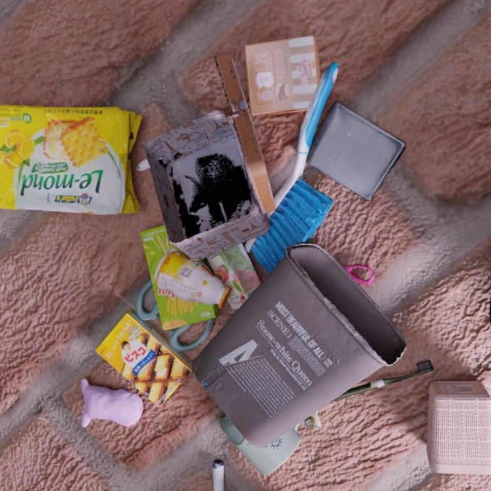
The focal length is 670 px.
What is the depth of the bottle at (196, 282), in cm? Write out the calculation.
Edges: (158, 263), (227, 299)
Actual span ≈ 11.2 cm
Apparent span = √((227 − 158)² + (299 − 263)²) = 78 px
Distance = focal length × actual span ÷ apparent span = 670 × 11.2 ÷ 78 = 96.2 cm
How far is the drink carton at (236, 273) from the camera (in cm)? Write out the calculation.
Edges: (211, 256), (238, 308)
Actual span ≈ 8.7 cm
Apparent span = √((238 − 211)² + (308 − 256)²) = 59 px
Distance = focal length × actual span ÷ apparent span = 670 × 8.7 ÷ 59 = 98.8 cm
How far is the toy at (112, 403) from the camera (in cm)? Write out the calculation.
Edges: (84, 403), (142, 403)
Actual span ≈ 9.5 cm
Apparent span = 142 − 84 = 58 px
Distance = focal length × actual span ÷ apparent span = 670 × 9.5 ÷ 58 = 109.7 cm
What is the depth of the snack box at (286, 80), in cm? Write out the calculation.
Edges: (282, 39), (282, 113)
Actual span ≈ 10.3 cm
Apparent span = 113 − 39 = 74 px
Distance = focal length × actual span ÷ apparent span = 670 × 10.3 ÷ 74 = 93.3 cm
